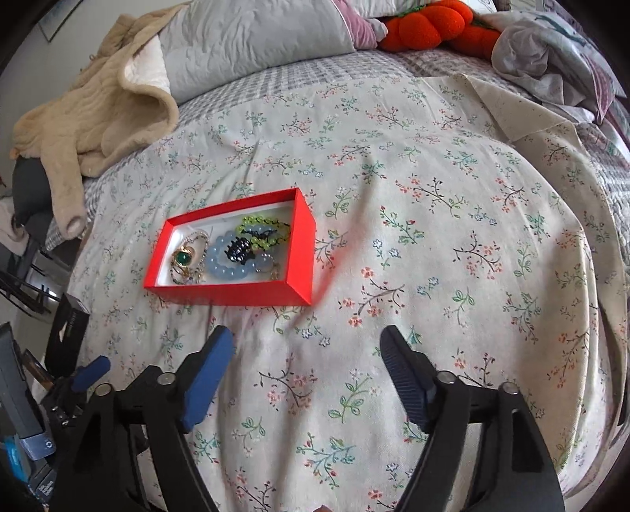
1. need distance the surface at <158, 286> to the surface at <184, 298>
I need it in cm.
3.3 centimeters
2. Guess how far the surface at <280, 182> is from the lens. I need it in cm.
30.4 centimeters
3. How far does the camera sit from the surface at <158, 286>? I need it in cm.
21.8 centimeters
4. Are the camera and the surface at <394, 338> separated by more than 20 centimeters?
no
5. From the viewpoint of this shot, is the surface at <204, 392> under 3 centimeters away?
no
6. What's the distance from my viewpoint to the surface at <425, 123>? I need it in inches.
12.7 inches
